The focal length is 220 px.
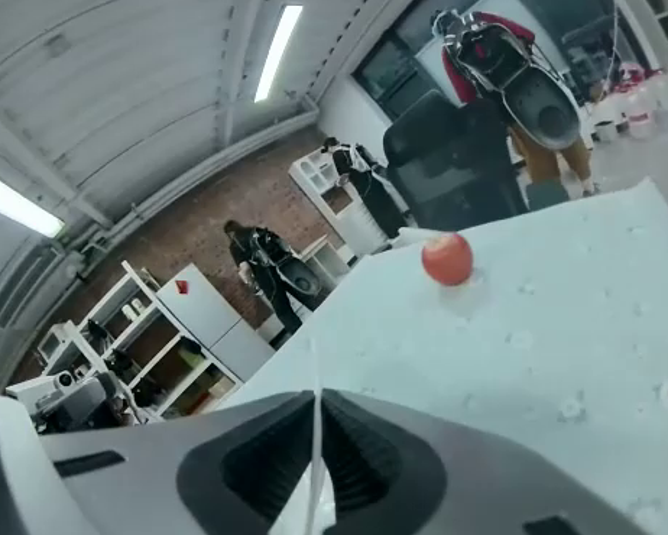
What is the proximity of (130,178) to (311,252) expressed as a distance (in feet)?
8.169

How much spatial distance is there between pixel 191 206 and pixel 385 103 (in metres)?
3.398

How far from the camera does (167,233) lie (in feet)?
8.173

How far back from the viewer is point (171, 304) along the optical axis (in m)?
1.925

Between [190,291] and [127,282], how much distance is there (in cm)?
71.0

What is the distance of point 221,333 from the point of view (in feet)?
7.051

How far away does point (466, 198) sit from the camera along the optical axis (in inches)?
29.37

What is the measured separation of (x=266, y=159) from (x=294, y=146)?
61.2 cm

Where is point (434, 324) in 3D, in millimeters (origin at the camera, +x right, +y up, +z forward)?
(139, -77, 281)

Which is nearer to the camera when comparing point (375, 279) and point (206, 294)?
point (375, 279)

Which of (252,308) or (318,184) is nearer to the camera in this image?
(252,308)

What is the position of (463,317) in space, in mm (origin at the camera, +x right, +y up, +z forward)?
(166, -62, 255)

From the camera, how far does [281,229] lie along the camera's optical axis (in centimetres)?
328.7

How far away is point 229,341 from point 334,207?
2676 millimetres

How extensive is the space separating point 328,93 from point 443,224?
376.5cm

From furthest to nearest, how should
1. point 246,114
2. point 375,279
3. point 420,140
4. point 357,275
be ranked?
point 246,114 > point 420,140 > point 357,275 > point 375,279

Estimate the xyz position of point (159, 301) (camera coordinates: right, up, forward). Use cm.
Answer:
(-178.4, -32.5, 184.1)

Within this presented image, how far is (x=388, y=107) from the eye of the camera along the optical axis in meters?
3.171

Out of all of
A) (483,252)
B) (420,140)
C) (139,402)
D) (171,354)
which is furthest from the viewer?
(171,354)

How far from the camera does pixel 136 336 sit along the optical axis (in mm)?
1998

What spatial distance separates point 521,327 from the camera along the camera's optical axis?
0.184 meters

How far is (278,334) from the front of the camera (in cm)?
302.5

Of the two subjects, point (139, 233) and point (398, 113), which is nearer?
point (139, 233)
